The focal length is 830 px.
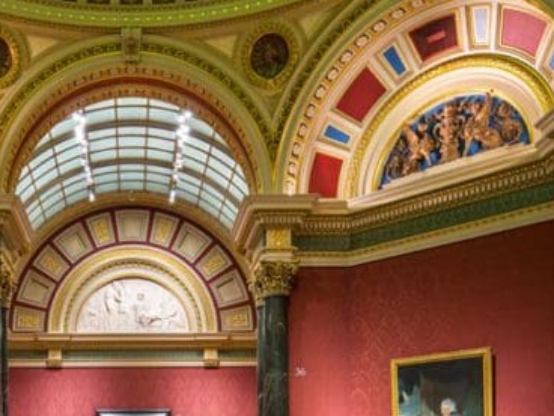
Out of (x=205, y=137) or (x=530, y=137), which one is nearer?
(x=530, y=137)

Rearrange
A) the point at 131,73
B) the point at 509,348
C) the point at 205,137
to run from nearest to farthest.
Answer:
the point at 509,348 < the point at 131,73 < the point at 205,137

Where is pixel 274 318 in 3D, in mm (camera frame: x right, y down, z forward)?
(-72, 2188, 16370)

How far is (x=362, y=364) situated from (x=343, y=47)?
235 inches

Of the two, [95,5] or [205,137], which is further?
[205,137]

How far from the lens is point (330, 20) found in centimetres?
1680

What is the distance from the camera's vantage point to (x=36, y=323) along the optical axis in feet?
91.1

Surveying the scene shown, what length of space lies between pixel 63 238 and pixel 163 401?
22.4 feet

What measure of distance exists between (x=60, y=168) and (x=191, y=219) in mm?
5709

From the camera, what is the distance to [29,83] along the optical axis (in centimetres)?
1635

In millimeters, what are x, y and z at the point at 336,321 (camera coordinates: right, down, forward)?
(1123, 2267, 16614)

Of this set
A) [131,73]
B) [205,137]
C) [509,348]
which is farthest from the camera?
[205,137]

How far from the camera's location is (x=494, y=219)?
1508 centimetres

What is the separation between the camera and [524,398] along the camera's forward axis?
46.6 feet

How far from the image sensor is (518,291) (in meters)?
14.6

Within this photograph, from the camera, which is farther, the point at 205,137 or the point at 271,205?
the point at 205,137

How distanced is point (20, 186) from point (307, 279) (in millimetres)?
12626

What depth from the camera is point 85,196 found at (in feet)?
96.1

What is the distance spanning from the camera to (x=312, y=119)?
55.4ft

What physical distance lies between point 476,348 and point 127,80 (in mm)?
8603

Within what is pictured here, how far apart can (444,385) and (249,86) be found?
6.89 metres

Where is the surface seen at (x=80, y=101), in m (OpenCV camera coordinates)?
(-4.07, -2.18, 17.11)

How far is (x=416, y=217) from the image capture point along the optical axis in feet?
52.8
